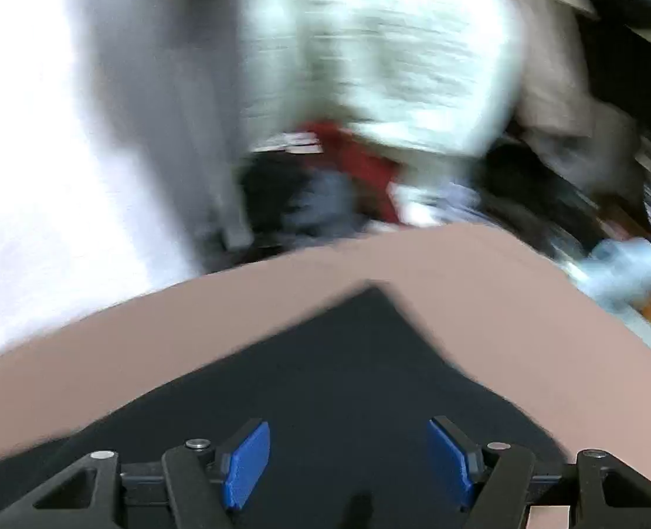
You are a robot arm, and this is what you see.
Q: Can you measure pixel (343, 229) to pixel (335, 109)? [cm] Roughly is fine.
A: roughly 23 cm
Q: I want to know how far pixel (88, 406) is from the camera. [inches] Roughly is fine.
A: roughly 12 in
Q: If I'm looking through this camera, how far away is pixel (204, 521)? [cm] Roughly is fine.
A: roughly 6 cm
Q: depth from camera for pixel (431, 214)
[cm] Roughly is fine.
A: roughly 89 cm
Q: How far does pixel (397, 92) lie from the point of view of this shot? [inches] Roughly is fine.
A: roughly 30 in
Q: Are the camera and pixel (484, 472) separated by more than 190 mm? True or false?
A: false
